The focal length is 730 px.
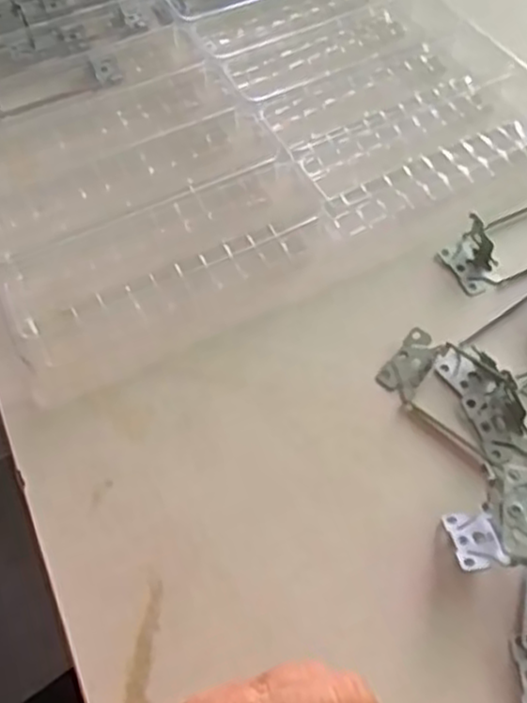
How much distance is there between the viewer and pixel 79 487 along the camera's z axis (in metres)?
0.347

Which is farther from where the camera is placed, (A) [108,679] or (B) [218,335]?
(B) [218,335]

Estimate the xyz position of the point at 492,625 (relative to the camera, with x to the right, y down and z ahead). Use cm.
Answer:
(8.9, 10.4, 30.1)

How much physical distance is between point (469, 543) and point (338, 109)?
0.286 m

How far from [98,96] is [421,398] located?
0.991 ft

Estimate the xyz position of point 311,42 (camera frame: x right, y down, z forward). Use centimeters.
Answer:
(3.3, -21.7, 48.6)

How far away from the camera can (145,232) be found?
1.345 feet

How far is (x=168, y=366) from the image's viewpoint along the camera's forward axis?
37.5 cm

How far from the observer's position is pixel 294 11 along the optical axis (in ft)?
1.722

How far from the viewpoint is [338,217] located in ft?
1.351

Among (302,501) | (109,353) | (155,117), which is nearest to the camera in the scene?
(302,501)

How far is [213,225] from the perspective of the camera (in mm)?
416

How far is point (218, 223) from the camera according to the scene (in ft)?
1.363

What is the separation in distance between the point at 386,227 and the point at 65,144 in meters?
0.213

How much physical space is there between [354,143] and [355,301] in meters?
0.114

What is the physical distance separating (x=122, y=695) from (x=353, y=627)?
3.59 inches

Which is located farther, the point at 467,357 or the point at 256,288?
the point at 256,288

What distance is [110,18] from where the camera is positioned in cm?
53.5

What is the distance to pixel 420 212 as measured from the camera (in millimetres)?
412

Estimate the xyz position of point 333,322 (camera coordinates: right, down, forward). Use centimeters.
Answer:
(3.6, -1.6, 38.3)

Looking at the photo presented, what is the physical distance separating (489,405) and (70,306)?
0.225 metres

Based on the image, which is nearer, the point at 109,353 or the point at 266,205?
the point at 109,353

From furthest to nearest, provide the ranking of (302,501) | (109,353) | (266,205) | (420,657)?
(266,205)
(109,353)
(302,501)
(420,657)
